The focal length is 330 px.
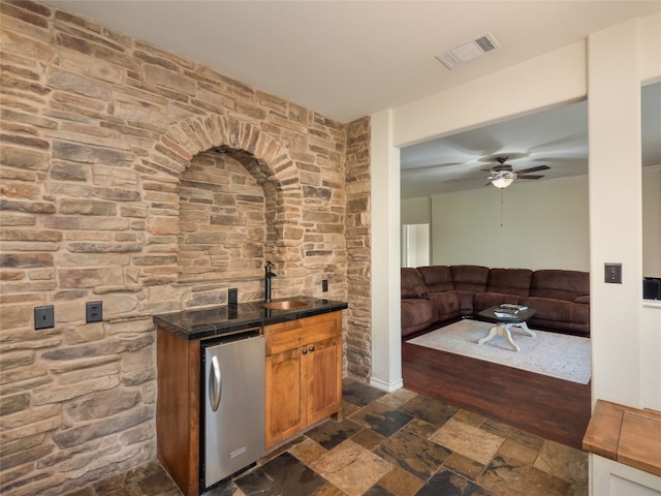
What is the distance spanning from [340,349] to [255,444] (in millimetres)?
891

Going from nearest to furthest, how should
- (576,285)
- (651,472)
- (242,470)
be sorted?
1. (651,472)
2. (242,470)
3. (576,285)

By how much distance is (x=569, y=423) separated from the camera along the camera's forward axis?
8.39ft

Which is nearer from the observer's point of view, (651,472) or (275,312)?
(651,472)

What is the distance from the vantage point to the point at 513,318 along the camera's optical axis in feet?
14.4

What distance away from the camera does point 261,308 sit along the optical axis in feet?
8.12

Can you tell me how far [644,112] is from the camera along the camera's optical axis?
10.6 feet

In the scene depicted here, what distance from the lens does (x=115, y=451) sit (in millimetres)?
1979

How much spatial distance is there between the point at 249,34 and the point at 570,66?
2.07 meters

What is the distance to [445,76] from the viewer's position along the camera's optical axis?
2.52 meters

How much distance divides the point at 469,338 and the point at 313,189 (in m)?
3.32

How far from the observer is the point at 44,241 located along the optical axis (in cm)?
178

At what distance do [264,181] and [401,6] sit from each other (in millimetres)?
1704

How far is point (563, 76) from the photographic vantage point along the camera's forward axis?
7.08ft

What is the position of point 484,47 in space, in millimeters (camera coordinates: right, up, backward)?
(1007, 1310, -2135)

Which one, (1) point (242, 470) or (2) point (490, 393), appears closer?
(1) point (242, 470)

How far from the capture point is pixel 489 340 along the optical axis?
4605 millimetres

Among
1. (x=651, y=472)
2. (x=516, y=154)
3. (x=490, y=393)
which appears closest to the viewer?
(x=651, y=472)

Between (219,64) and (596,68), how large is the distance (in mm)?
2466

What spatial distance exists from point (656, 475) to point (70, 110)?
329cm

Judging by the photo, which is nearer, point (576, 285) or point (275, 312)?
point (275, 312)

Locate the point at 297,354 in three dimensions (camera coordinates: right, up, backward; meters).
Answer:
(-0.23, -0.75, -2.29)

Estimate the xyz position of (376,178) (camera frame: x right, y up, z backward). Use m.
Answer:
(0.46, 0.69, -3.24)
